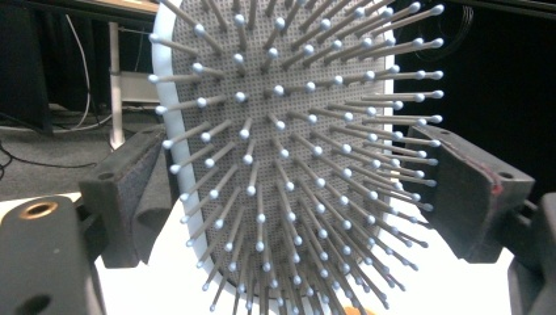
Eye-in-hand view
Seen from the camera, pixel <232, 213> lies at a depth of 9.4 centimeters.
From the camera's viewpoint, the farther of pixel <142, 46> and pixel <366, 118> is pixel <142, 46>.
The range from the camera to pixel <365, 92> is 9.3 centimeters.
The camera sees pixel <239, 188> at a depth of 9.2 centimeters.
Comparing pixel <60, 38> with pixel <388, 62>, the object at greater depth is pixel <60, 38>.
